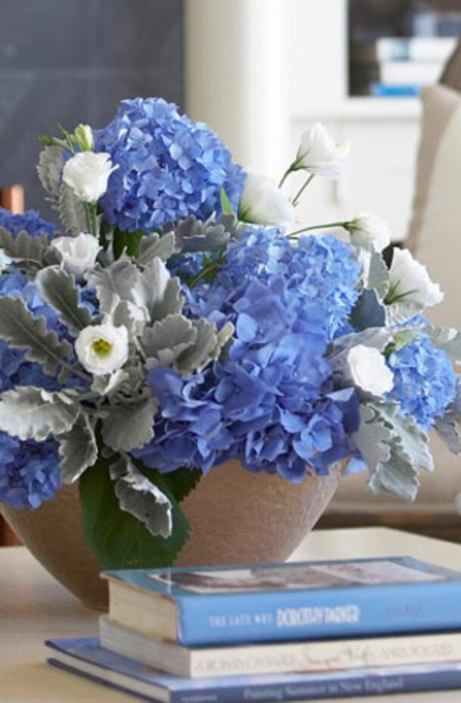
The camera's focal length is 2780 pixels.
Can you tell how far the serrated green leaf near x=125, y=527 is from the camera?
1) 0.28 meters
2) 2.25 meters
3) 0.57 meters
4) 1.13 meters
2)
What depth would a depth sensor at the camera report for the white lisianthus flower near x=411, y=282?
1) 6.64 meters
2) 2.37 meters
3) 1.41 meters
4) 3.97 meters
2)
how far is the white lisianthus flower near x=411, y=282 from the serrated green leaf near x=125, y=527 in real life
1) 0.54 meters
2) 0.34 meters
2)
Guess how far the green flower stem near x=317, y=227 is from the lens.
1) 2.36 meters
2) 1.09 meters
1)
